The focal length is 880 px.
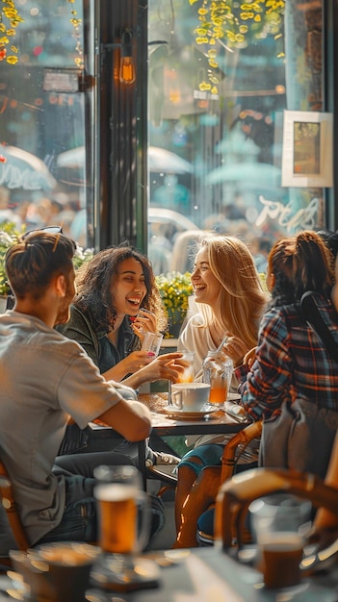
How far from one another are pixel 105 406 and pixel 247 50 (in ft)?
12.3

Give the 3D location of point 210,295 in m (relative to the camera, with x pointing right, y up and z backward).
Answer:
(0.19, 0.02, -3.92)

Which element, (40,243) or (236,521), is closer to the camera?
(236,521)

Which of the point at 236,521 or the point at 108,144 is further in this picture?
the point at 108,144

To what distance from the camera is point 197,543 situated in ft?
10.3

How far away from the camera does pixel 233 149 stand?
5570 millimetres

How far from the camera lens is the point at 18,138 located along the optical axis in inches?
204

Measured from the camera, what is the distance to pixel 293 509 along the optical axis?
1.45m

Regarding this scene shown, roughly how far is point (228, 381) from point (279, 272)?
65 centimetres

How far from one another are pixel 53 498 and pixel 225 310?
5.28 feet

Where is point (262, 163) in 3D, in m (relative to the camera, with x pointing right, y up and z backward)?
(0.60, 0.89, -5.62)

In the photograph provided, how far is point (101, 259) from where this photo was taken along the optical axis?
4023 millimetres

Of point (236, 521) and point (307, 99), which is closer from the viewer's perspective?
point (236, 521)

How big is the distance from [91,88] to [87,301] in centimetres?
187

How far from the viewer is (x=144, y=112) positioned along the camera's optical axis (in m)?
5.30

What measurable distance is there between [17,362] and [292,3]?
4.00 meters

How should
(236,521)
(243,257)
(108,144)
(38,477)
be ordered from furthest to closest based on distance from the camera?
(108,144) > (243,257) > (38,477) > (236,521)

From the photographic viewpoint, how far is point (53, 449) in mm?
2463

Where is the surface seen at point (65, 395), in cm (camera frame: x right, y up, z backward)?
(-28, -25, -234)

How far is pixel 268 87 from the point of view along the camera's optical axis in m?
5.59

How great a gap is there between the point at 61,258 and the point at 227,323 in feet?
4.94

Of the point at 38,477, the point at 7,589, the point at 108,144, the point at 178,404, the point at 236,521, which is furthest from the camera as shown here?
the point at 108,144

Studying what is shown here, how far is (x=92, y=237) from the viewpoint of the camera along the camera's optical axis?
5266 millimetres
